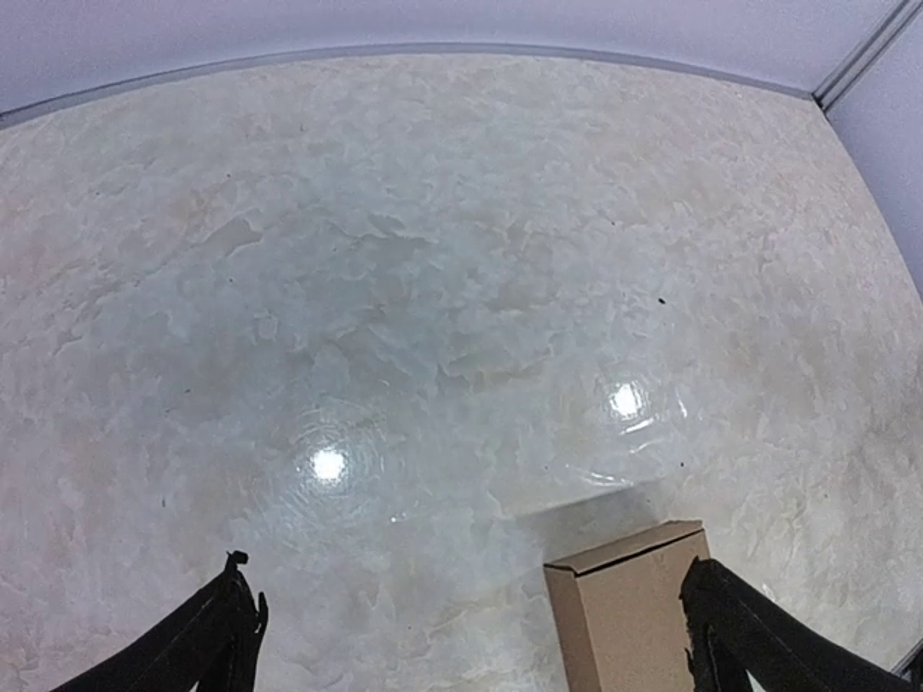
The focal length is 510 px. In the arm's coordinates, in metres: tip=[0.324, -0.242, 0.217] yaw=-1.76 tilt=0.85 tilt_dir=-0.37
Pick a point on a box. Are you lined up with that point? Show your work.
Box: pixel (616, 606)
Where the gripper would land, going straight down: (400, 560)
Gap right in the image: about 0.113 m
Gap up in the image: about -0.030 m
Image right, in the arm's axes = (cos(yaw), sin(yaw)) = (cos(-1.76), sin(-1.76)) = (-0.188, -0.982)
Image up, in the arm's axes = (-sin(yaw), cos(yaw)) = (0.982, -0.188)
Move = gap right * image right + gap up * image up = 0.113 * (-0.188, -0.982) + (-0.030) * (0.982, -0.188) = (-0.051, -0.105) m
Goal = tip + move = (0.324, -0.242) + (-0.051, -0.105) = (0.273, -0.347) m
Length of the move = sqrt((-0.051)^2 + (-0.105)^2) = 0.117 m
Lined up (within 0.02 m)? 0.117 >= 0.02, so no
